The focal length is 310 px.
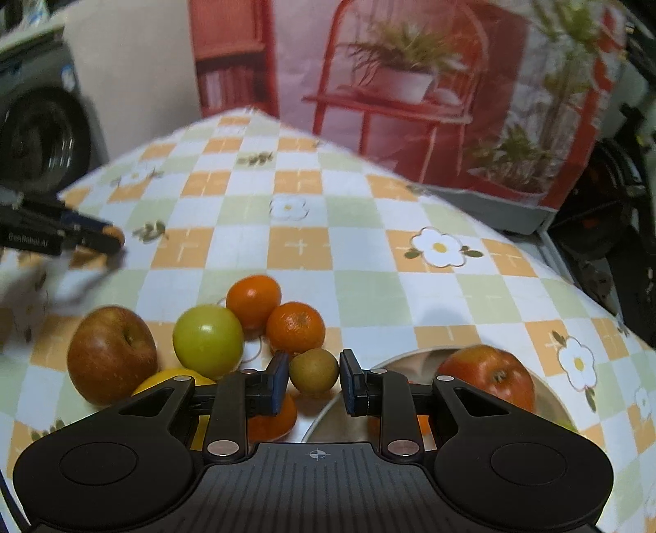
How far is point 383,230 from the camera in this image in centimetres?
28.9

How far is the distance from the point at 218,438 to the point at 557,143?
1113 mm

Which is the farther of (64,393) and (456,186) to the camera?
(456,186)

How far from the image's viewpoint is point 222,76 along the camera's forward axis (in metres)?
0.605

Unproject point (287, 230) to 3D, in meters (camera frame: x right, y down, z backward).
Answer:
(-0.026, -0.053, -0.283)

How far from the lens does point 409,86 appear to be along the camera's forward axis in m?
0.625

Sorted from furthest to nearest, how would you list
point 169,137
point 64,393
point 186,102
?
point 186,102
point 169,137
point 64,393

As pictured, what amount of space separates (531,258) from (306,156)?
1.014 ft

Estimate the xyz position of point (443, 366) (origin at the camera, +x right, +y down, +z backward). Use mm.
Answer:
(73, 45, -160)

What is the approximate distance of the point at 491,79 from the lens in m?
0.569

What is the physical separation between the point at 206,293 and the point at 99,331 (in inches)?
3.94

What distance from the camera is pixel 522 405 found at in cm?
12.0

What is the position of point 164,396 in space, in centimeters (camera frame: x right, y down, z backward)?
(-4.5, 3.3, -7.9)

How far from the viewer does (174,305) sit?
0.225 meters

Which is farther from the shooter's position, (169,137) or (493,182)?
(493,182)

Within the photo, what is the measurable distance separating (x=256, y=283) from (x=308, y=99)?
669 mm

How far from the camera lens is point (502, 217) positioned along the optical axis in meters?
0.941

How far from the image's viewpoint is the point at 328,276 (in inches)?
9.80

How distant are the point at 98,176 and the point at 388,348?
1.531ft

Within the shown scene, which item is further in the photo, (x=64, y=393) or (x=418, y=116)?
(x=418, y=116)

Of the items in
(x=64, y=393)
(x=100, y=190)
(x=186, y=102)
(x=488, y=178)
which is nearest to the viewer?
(x=64, y=393)

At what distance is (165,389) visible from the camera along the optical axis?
3.15 inches

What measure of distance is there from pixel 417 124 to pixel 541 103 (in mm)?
415
